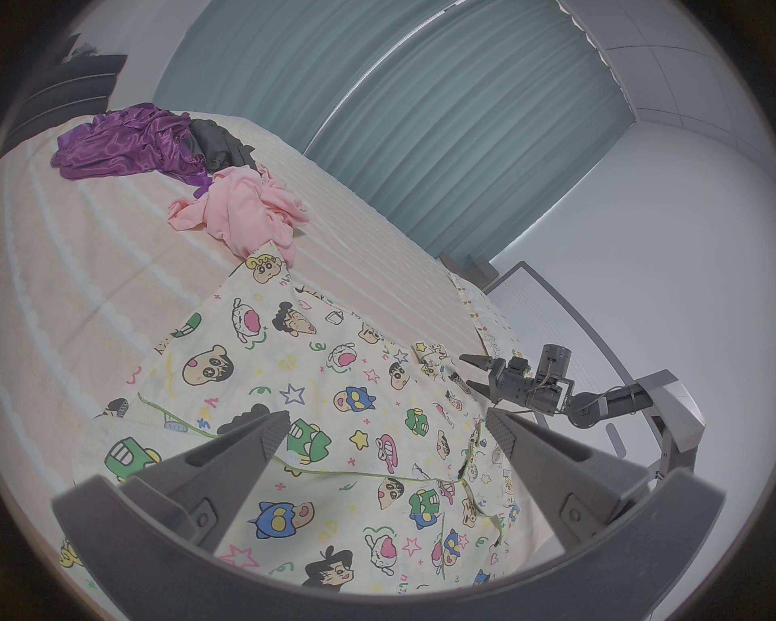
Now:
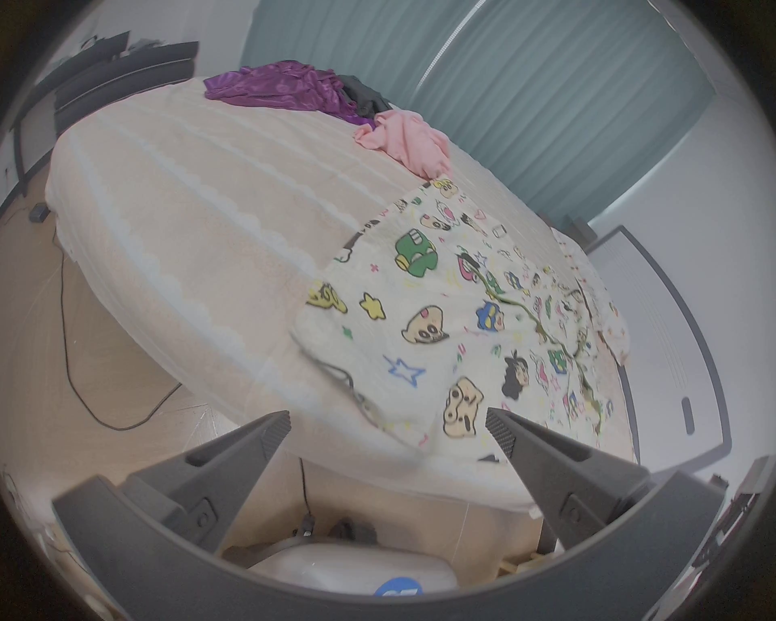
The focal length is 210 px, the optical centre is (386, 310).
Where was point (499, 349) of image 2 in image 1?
[297, 554]
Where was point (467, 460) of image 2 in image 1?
out of view
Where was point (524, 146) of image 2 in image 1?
[426, 190]
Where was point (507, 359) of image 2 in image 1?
[313, 559]
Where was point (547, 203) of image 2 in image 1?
[448, 245]
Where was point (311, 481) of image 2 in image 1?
out of view
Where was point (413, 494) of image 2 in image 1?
out of view
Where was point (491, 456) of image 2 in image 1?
out of view
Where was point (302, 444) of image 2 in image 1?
out of view
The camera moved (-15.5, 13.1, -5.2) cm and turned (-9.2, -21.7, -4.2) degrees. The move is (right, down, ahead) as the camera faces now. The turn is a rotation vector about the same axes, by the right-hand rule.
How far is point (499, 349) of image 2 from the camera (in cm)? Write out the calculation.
In image 1: (297, 554)
Lens distortion: too large to triangulate
Depth ≈ 20.0 cm
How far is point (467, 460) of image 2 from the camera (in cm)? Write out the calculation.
In image 1: out of view, so can't triangulate
Depth ≈ 14.2 cm
